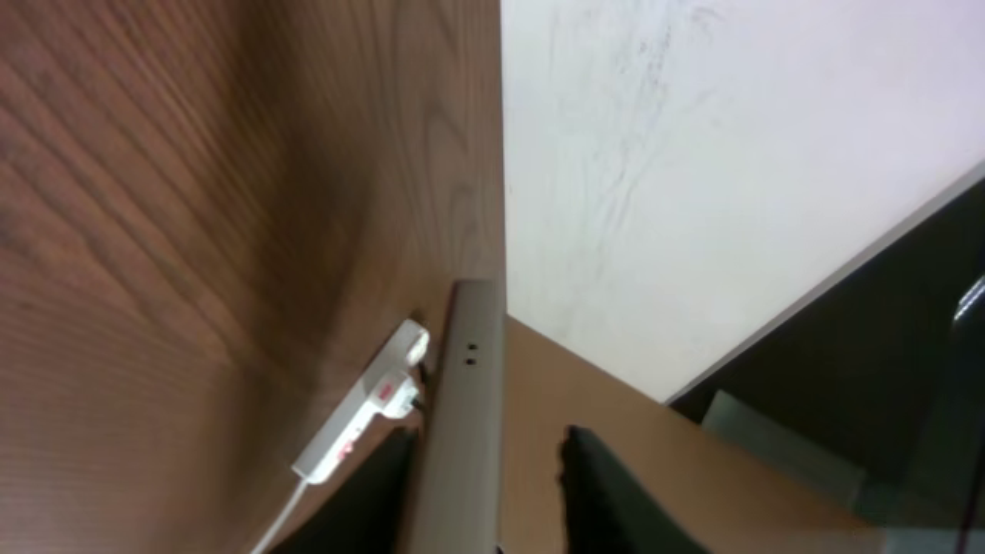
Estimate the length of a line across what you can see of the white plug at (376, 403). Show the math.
Real size ≈ 20.4 cm
Edge pixels: (314, 484), (428, 337)
Apparent size = sqrt((428 - 314)^2 + (484 - 337)^2) = 186 px
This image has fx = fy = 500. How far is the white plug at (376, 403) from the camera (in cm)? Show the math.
Distance from the camera = focal length * real size / apparent size = 500 * 20.4 / 186 = 54.8 cm
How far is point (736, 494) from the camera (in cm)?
88.0
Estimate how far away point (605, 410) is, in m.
0.960
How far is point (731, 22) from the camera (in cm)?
32.5
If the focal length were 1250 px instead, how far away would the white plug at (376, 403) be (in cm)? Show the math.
Distance from the camera = focal length * real size / apparent size = 1250 * 20.4 / 186 = 137.1 cm
